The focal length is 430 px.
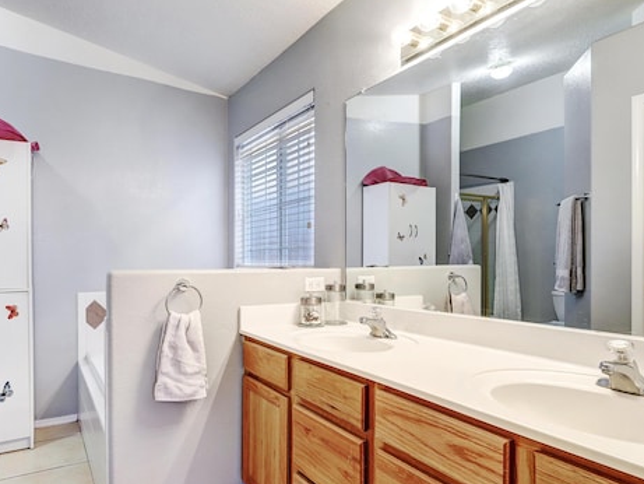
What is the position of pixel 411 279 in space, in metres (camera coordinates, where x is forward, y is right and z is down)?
(1.90, 0.39, 0.17)

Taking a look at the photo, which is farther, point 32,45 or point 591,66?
point 32,45

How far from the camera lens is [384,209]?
207cm

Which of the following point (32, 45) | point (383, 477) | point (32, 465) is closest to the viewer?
point (383, 477)

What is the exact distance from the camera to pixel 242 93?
3.36m

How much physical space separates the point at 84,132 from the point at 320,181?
5.85 ft

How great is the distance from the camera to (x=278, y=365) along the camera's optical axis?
162cm

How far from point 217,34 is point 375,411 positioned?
8.20 ft

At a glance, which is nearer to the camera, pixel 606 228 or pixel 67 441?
pixel 606 228

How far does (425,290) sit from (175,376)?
3.59 ft

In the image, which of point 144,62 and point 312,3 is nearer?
point 312,3

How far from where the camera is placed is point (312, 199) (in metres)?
2.60

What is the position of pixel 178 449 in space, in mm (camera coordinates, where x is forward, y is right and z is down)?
(1767, -616, 888)

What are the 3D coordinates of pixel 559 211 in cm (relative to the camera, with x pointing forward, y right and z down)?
(137, 74, -9)

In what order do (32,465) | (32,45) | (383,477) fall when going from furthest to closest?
(32,45) > (32,465) > (383,477)

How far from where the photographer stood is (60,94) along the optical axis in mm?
2922

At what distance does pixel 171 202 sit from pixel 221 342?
1.78 m

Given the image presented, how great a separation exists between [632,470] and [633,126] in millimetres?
930

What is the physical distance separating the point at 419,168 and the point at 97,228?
2331mm

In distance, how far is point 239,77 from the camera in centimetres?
324

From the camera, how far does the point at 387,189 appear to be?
2.06 meters

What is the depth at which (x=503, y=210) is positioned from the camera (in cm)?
156

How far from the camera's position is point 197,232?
343 cm
